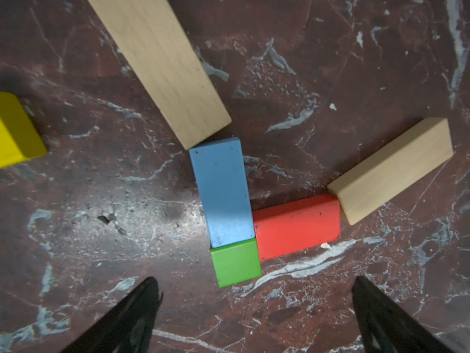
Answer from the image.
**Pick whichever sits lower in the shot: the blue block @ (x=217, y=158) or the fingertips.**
the fingertips

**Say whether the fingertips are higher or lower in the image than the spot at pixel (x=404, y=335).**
higher

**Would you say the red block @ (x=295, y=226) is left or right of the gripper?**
right

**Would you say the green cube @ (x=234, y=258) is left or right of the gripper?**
left

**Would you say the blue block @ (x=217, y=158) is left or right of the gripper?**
left

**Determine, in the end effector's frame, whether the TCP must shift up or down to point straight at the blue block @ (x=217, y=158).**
up

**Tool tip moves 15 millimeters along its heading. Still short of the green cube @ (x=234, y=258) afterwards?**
yes

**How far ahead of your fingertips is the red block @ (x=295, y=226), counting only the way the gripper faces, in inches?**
1.7 inches

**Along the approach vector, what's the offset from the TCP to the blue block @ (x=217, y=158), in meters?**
0.040 meters

